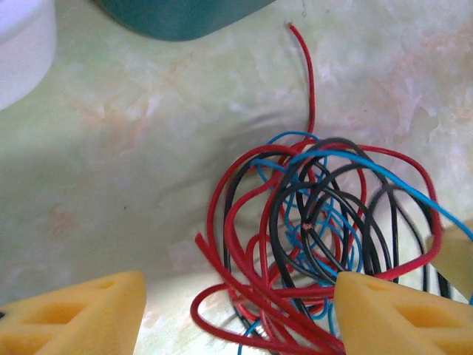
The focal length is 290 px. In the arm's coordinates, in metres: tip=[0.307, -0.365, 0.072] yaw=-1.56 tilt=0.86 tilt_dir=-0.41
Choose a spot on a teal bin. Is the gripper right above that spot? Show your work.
Teal bin: pixel (168, 20)
Spot straight below the gripper: (192, 261)
Offset right in the picture ≈ -0.026 m
Offset up in the picture ≈ 0.107 m
Picture right, in the arm's axes = (cos(yaw), sin(yaw)) = (cos(-1.56), sin(-1.56)) = (0.011, -1.000)
Picture up, in the arm's axes = (-sin(yaw), cos(yaw)) = (1.000, 0.011)
Move = offset right × picture right + offset up × picture up = -0.026 × (0.011, -1.000) + 0.107 × (1.000, 0.011) = (0.107, 0.027) m
Target = tip + move = (0.307, -0.365) + (0.107, 0.027) = (0.414, -0.338) m
Distance to move = √(0.107² + 0.027²) = 0.110 m
Lined up (within 0.02 m)? 0.110 ≥ 0.02, so no
